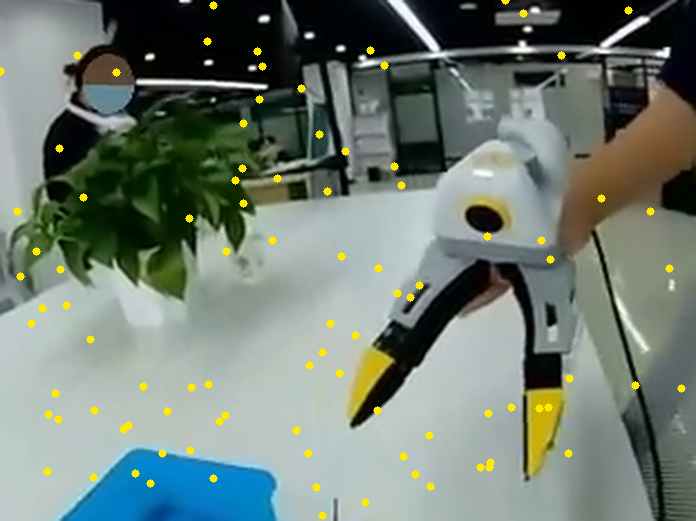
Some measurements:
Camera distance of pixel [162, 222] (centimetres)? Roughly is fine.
60

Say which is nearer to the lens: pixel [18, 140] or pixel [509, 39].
pixel [18, 140]

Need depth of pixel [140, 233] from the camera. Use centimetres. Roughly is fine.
59

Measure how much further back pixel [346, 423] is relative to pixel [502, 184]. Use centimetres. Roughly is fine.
15

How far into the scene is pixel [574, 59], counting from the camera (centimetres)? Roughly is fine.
506

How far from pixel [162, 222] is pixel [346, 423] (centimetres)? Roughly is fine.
38

